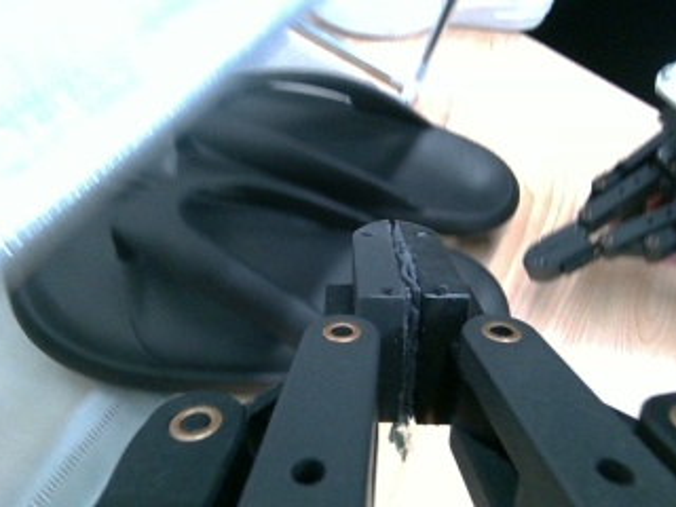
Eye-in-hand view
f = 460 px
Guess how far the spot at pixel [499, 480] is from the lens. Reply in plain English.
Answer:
The spot at pixel [499, 480] sits 6.7 centimetres from the camera.
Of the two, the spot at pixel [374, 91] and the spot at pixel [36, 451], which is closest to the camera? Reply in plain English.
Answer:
Comparing how far the spot at pixel [374, 91] and the spot at pixel [36, 451] are from the camera, the nearer is the spot at pixel [36, 451].
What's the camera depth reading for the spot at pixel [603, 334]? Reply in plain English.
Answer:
From the lens, the spot at pixel [603, 334] is about 32.6 centimetres away.
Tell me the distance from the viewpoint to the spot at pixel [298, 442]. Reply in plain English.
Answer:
Looking through the camera, the spot at pixel [298, 442] is about 5.3 centimetres away.
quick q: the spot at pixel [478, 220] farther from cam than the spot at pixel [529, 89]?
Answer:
No
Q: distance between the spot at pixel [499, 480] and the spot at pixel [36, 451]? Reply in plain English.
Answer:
Straight-line distance, the spot at pixel [499, 480] to the spot at pixel [36, 451]: 24.3 centimetres.
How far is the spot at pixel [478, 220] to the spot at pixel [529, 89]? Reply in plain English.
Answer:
From the spot at pixel [478, 220] to the spot at pixel [529, 89] it is 22.6 centimetres.
